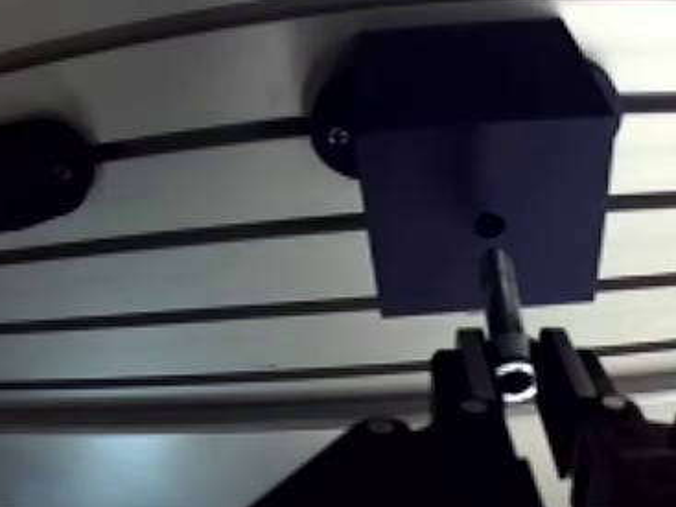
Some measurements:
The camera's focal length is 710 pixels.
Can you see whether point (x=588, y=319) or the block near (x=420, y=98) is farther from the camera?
Point (x=588, y=319)
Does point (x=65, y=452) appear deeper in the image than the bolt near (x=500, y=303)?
Yep
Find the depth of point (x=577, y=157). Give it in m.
0.194 m
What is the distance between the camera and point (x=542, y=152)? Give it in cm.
19.4 cm
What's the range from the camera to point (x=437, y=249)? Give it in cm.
21.9 cm
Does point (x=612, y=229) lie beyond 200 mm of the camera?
Yep
